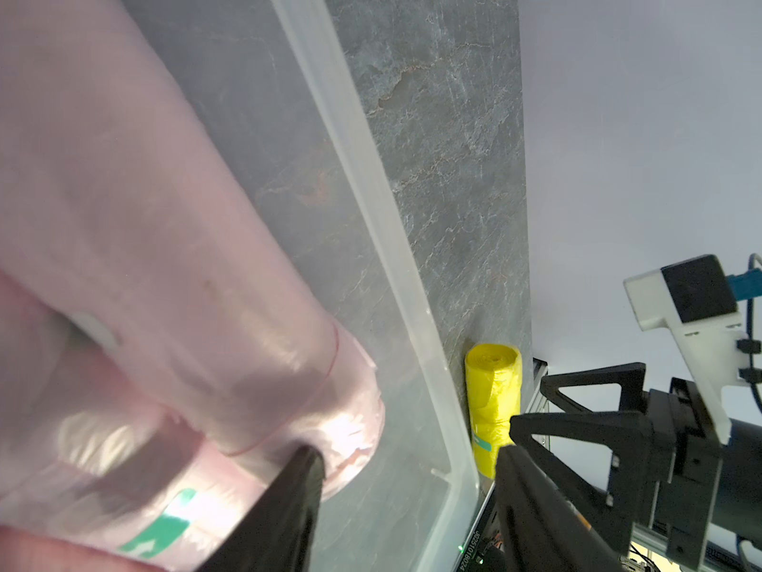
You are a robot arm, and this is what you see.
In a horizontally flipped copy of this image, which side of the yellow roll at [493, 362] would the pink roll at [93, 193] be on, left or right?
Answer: Right.
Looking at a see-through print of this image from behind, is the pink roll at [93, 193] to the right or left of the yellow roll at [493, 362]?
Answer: Right.
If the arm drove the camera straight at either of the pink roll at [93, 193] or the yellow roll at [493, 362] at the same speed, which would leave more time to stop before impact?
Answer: The yellow roll.
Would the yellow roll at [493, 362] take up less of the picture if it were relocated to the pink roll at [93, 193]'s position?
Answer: No.
